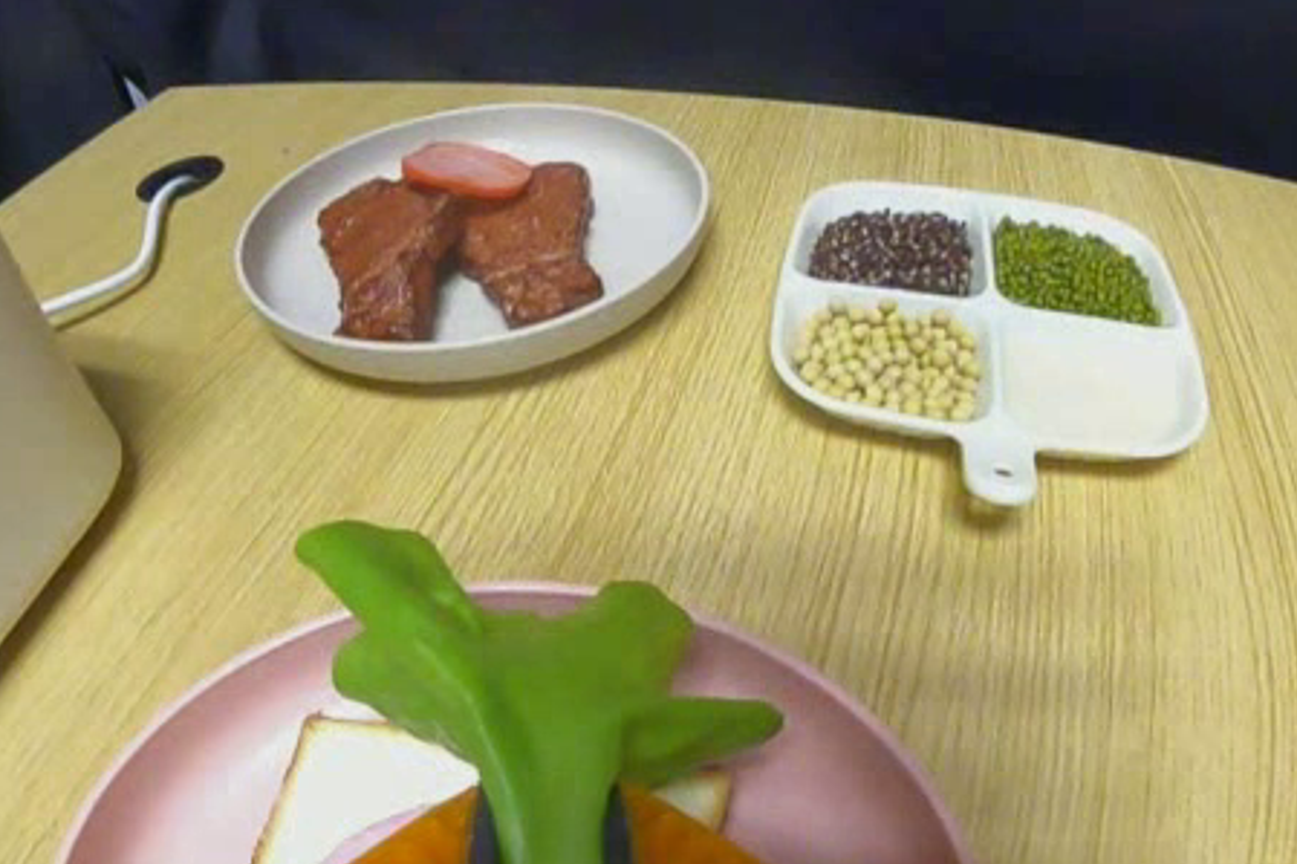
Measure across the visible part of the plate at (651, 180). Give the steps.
Actual span ≈ 20.9 cm
Edges: (246, 294), (709, 191)
Span in the image = √((709 − 246)² + (294 − 191)²) = 474 px
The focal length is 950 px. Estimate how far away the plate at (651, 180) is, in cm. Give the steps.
Depth = focal length × actual span ÷ span in the image = 950 × 20.9 ÷ 474 = 41.9 cm
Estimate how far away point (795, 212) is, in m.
0.417
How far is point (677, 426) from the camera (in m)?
0.319
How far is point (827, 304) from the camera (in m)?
0.341
